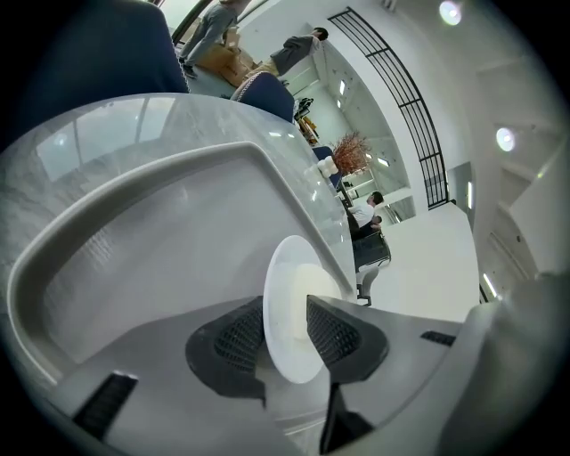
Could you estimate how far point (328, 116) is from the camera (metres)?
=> Maybe 4.098m.
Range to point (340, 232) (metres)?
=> Somewhere near 0.498m.
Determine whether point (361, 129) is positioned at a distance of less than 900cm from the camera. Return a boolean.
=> true
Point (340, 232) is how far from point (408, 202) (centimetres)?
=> Roughly 435.9cm.
